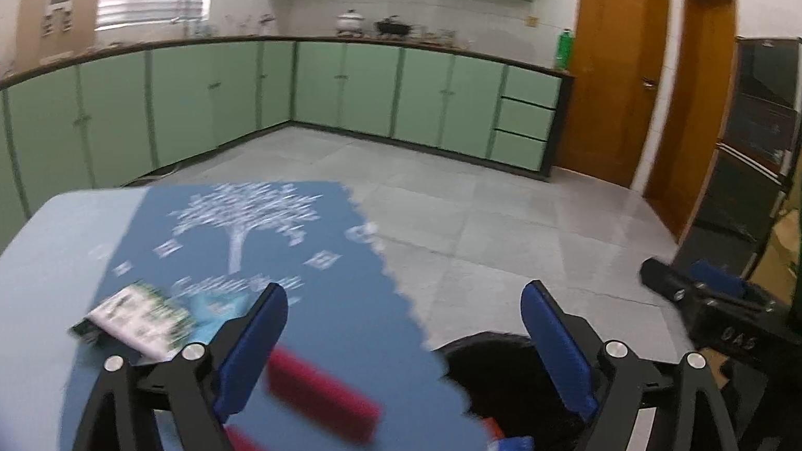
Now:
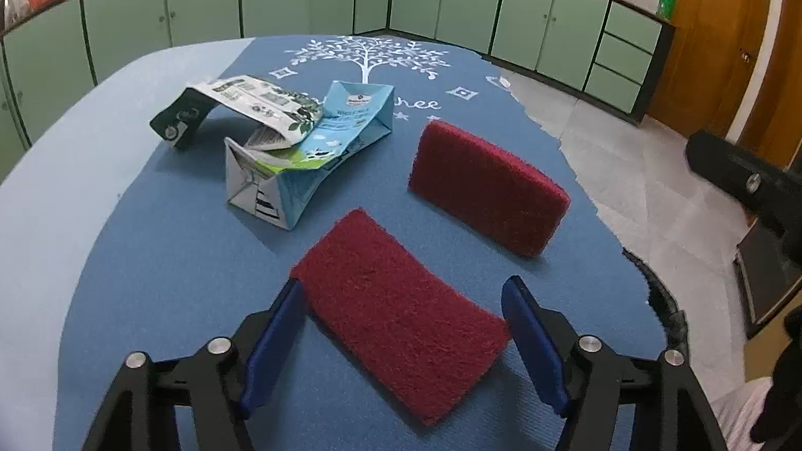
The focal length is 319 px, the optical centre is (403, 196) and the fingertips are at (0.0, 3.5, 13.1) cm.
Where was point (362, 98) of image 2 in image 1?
[225, 305]
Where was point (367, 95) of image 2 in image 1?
[229, 301]
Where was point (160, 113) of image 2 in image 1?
[73, 326]
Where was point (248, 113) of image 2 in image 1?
[134, 341]
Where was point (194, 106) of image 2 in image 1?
[96, 327]
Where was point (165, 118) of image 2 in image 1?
[79, 329]
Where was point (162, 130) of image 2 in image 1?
[79, 335]
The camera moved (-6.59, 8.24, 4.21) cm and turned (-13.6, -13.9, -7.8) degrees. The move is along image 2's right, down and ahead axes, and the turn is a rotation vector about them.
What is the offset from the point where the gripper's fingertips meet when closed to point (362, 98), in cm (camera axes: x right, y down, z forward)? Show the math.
Match in image 1: (225, 305)
Lens distortion: too large to triangulate
Depth ≈ 20.8 cm
Right of the camera ≈ -2.8 cm
Down from the camera ≈ -6.6 cm
Offset = (right, down, depth) - fingertips = (-2.8, -6.6, 20.8) - (0.0, 3.5, 13.1) = (-2.8, -10.1, 7.7) cm
Is that point where the fingertips would close? no
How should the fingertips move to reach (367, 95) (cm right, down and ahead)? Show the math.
Match in image 1: (229, 301)
Lens distortion: too large to triangulate
Depth ≈ 20.8 cm
Right of the camera ≈ -2.5 cm
Down from the camera ≈ -6.8 cm
Offset = (right, down, depth) - fingertips = (-2.5, -6.8, 20.8) - (0.0, 3.5, 13.1) = (-2.5, -10.3, 7.7) cm
Is that point where the fingertips would close? no
